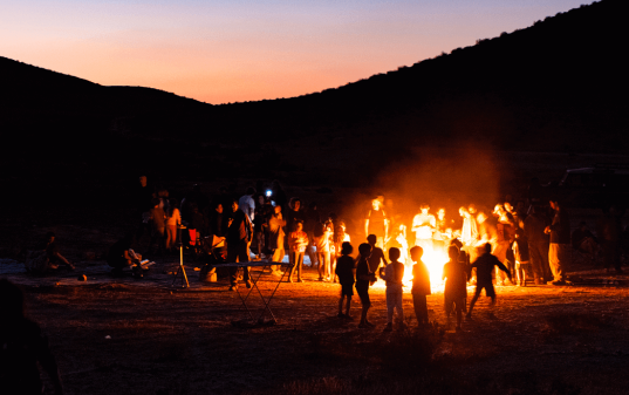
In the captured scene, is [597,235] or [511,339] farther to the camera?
[597,235]

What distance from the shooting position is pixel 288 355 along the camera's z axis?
10181 millimetres

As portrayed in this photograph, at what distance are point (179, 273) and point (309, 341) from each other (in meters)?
6.30

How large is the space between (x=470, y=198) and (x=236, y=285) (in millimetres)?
23547

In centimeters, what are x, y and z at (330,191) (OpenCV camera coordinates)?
(82, -29, 4037)

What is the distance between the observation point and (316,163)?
185 feet

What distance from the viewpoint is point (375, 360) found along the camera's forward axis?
9.99 m

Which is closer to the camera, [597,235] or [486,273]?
[486,273]

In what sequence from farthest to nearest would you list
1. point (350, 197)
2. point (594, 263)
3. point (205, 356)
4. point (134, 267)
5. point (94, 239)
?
1. point (350, 197)
2. point (94, 239)
3. point (594, 263)
4. point (134, 267)
5. point (205, 356)

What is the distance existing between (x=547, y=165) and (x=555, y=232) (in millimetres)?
35421

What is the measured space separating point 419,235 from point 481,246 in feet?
6.63

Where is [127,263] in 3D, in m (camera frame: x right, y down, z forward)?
(-3.77, 1.32, 16.41)

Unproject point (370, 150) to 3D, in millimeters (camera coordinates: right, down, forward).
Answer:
(4337, -3612, 62358)

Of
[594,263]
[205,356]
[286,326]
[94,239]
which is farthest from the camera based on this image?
[94,239]

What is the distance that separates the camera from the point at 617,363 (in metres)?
9.80

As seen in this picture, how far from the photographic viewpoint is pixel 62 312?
12.7m

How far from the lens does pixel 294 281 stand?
17.0 meters

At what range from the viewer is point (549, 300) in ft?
47.3

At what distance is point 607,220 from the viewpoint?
58.7ft

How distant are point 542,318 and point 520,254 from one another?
4362 millimetres

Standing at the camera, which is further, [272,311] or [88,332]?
[272,311]

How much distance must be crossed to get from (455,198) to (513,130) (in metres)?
36.4

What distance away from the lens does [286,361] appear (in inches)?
390
